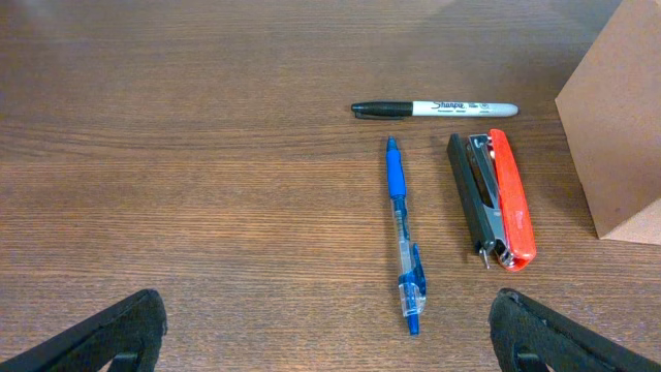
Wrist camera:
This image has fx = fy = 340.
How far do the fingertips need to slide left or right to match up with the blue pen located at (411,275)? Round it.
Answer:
right: 5 cm
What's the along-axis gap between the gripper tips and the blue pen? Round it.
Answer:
9 cm
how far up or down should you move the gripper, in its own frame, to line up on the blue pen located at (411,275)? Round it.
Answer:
down: 6 cm
